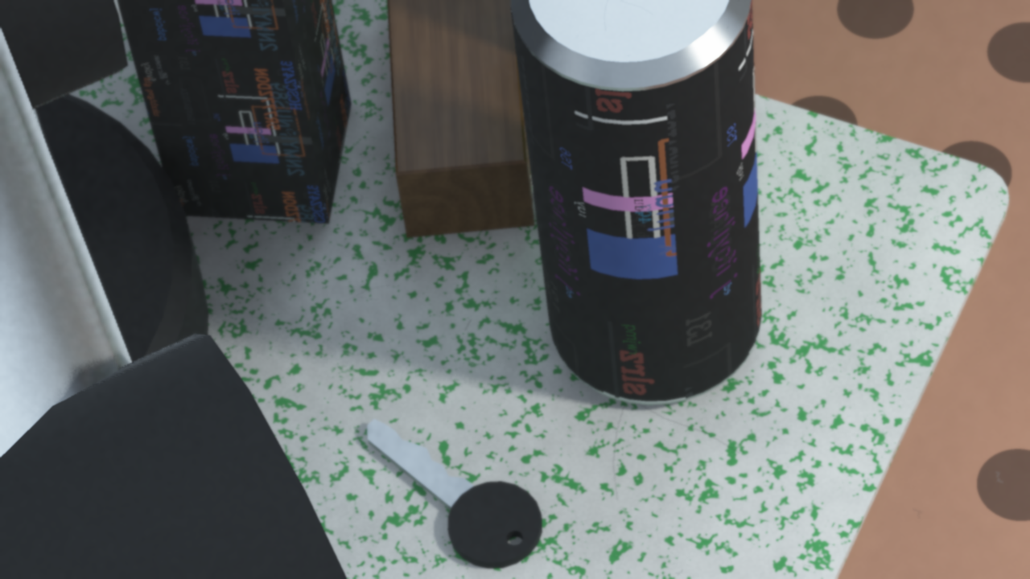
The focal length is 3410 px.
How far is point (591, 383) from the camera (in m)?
0.84
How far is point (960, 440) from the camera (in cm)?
83.1
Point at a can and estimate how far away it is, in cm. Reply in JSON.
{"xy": [644, 188], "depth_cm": 76.2}
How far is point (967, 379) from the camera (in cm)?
84.1
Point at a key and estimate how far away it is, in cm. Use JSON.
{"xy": [469, 505], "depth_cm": 82.4}
